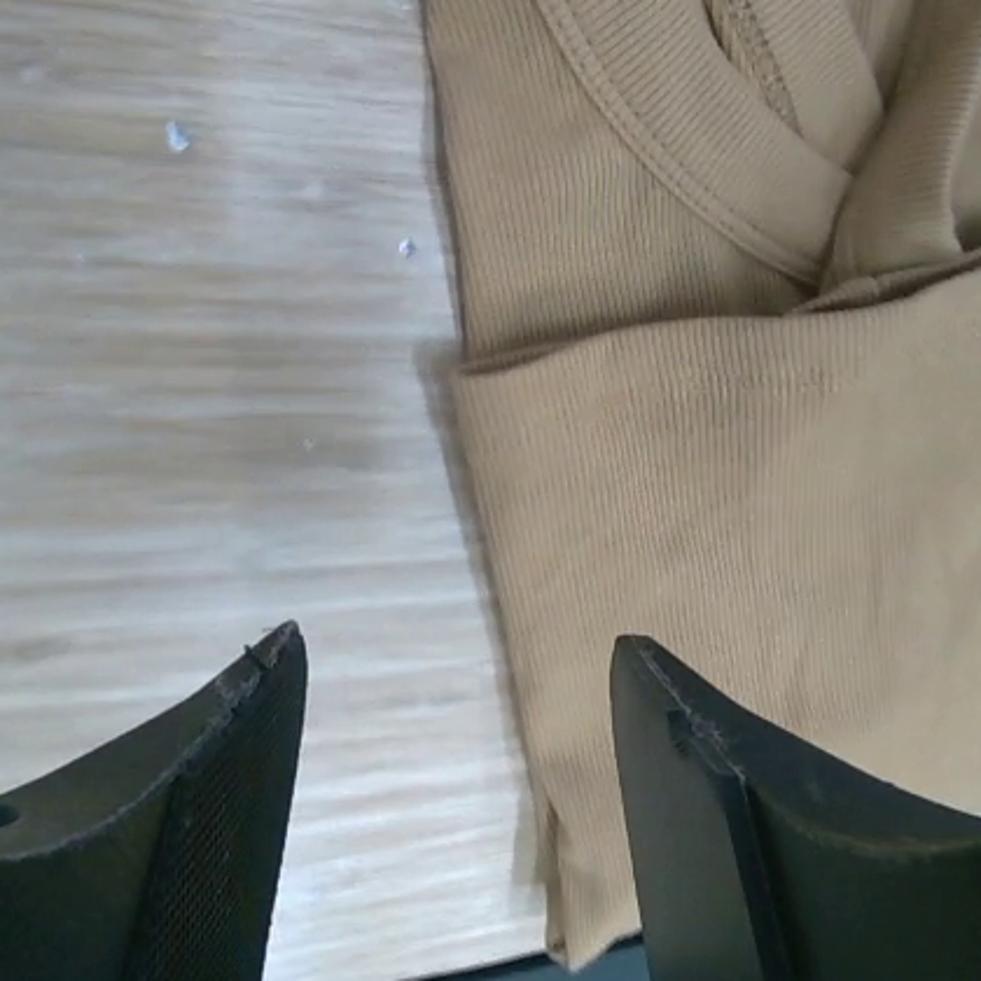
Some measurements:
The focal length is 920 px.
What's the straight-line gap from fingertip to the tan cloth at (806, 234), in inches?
4.9

